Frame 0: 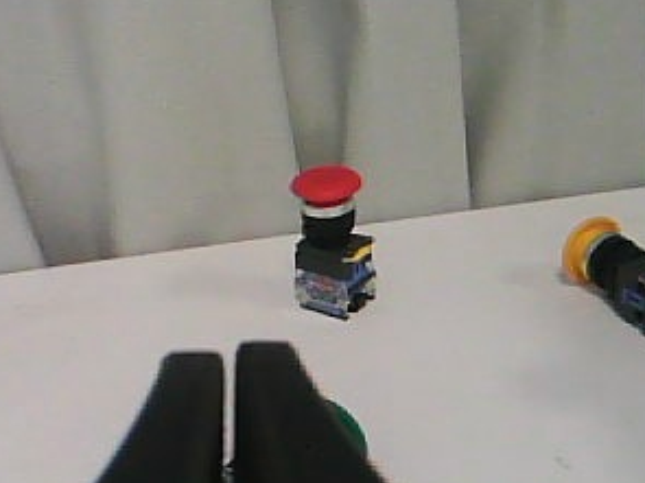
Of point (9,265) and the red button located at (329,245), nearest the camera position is the red button located at (329,245).
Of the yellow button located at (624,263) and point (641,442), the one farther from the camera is the yellow button located at (624,263).
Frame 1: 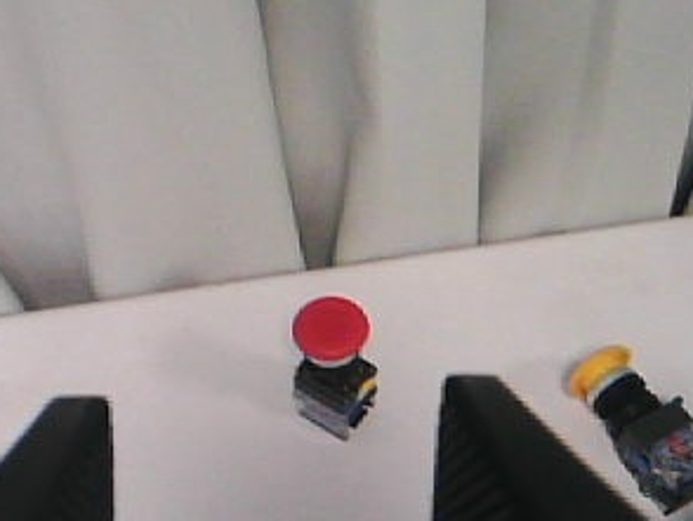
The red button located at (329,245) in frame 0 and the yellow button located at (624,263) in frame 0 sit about 0.148 m from each other.
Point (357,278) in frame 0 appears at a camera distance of 0.575 m.
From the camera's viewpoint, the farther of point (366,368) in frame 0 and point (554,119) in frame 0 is point (554,119) in frame 0.
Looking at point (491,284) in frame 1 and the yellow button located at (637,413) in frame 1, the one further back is point (491,284) in frame 1.
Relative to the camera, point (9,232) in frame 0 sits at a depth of 0.663 m.
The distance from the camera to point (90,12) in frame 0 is 0.603 m.
